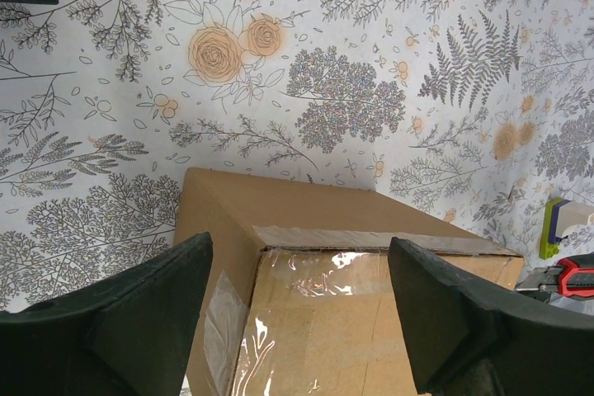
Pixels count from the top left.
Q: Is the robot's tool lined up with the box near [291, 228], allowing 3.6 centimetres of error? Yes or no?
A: Yes.
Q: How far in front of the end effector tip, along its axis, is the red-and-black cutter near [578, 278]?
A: 3.5 centimetres.
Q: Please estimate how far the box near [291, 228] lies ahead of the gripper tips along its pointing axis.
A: 1.9 centimetres.
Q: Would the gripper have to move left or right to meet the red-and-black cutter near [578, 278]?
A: Right.
